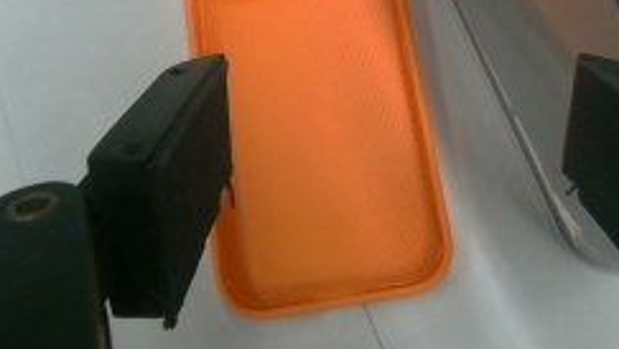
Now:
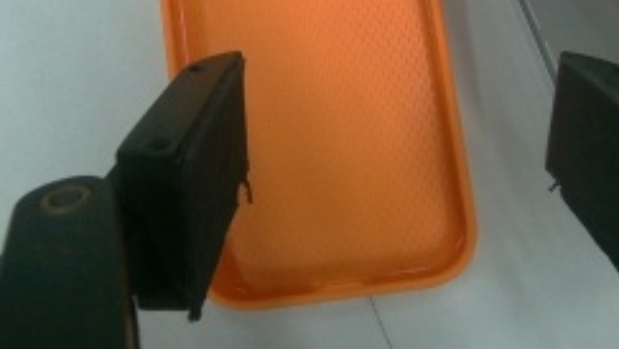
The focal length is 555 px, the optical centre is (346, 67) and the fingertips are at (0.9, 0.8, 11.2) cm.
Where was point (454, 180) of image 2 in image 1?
[432, 205]
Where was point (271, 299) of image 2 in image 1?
[280, 309]
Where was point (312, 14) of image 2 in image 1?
[312, 71]
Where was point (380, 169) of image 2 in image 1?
[370, 196]
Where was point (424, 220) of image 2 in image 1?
[407, 238]
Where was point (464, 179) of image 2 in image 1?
[440, 203]
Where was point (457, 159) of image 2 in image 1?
[433, 186]
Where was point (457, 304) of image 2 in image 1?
[439, 311]
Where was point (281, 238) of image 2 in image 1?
[286, 255]
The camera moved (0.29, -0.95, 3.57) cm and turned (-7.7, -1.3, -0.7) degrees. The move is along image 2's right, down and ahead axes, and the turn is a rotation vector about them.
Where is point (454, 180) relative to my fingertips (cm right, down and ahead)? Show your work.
Match in image 1: (432, 205)
Lens distortion: small
With the camera's turn undone = (432, 205) rotated by (7.7, 1.3, 0.7) degrees = (442, 129)
Parallax in y = 129 - 180 = -51 px
Pixels from centre = 129 - 67 = 62 px
Depth = (focal length * move down - pixels from centre * move ahead) / parallax = (555 * (-0.95) - 62 * 3.57) / (-51) = (-527.25 - 221.34) / (-51) = -748.59 / (-51) = 14.7 cm
Right of the camera = (x - centre x) * depth / focal length = (454 - 346) * 14.7 / 555 = 2.9 cm
Down from the camera = (y - centre y) * depth / focal length = (180 - 67) * 14.7 / 555 = 3.0 cm
Offset = (right, down, depth) - fingertips = (2.9, 3.0, 14.7) - (0.9, 0.8, 11.2) = (2.0, 2.2, 3.5) cm
Is that point where the fingertips would close? no
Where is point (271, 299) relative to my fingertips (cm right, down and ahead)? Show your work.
Match in image 1: (280, 309)
Lens distortion: small
With the camera's turn undone = (280, 309) rotated by (7.7, 1.3, 0.7) degrees = (293, 224)
Parallax in y = 224 - 299 = -75 px
Pixels from centre = 224 - 67 = 157 px
Depth = (focal length * move down - pixels from centre * move ahead) / parallax = (555 * (-0.95) - 157 * 3.57) / (-75) = (-527.25 - 560.49) / (-75) = -1087.74 / (-75) = 14.5 cm
Right of the camera = (x - centre x) * depth / focal length = (271 - 346) * 14.5 / 555 = -2.0 cm
Down from the camera = (y - centre y) * depth / focal length = (299 - 67) * 14.5 / 555 = 6.1 cm
Offset = (right, down, depth) - fingertips = (-2.0, 6.1, 14.5) - (0.9, 0.8, 11.2) = (-2.9, 5.3, 3.3) cm
Is that point where the fingertips would close? no
